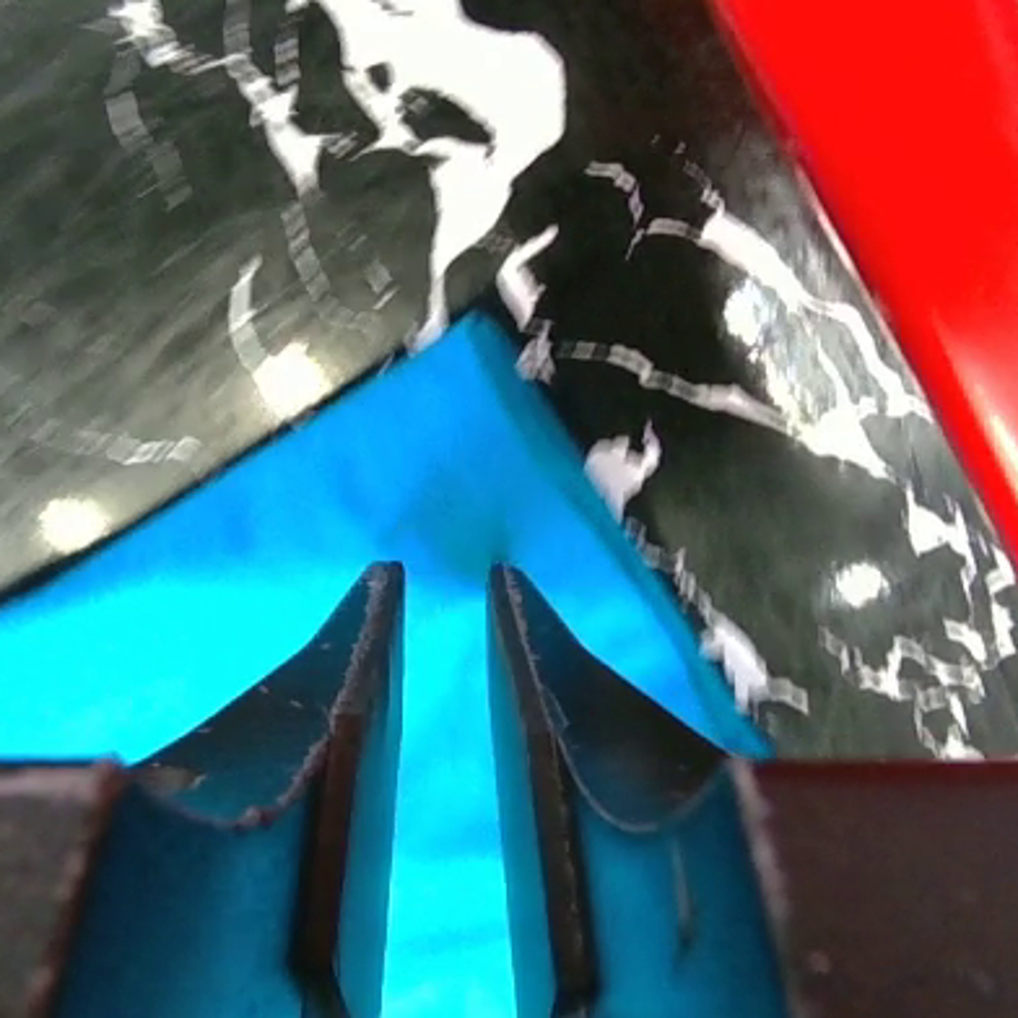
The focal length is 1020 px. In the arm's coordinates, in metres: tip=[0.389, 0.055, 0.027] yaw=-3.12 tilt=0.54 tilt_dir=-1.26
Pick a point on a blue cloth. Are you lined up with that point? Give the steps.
Blue cloth: pixel (440, 471)
Spot straight below the gripper: (459, 548)
Offset right in the image ≈ -0.003 m
Offset up in the image ≈ 0.013 m
Image right, in the arm's axes = (cos(yaw), sin(yaw)) = (cos(-3.12), sin(-3.12)) = (-1.000, -0.022)
Image up, in the arm's axes = (-sin(yaw), cos(yaw)) = (0.022, -1.000)
Move = offset right · image right + offset up · image up = -0.003 · (-1.000, -0.022) + 0.013 · (0.022, -1.000) = (0.003, -0.013) m
Goal = tip + move = (0.389, 0.055) + (0.003, -0.013) = (0.392, 0.042) m
Length of the move = √(0.003² + (-0.013)²) = 0.013 m
Lined up (within 0.02 m)? 0.013 < 0.02, so yes
